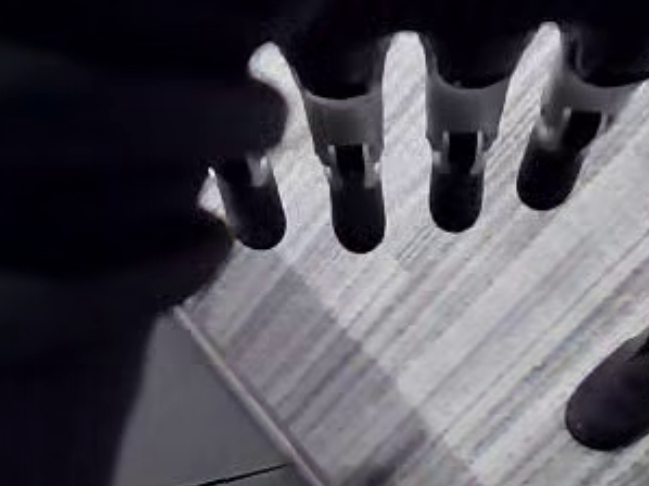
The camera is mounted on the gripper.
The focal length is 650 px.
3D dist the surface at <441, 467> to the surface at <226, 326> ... 293 millimeters
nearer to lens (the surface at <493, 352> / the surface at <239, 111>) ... the surface at <239, 111>
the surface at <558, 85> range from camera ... 130 millimeters
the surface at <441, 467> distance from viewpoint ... 623 millimeters
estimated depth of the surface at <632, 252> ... 591 millimeters
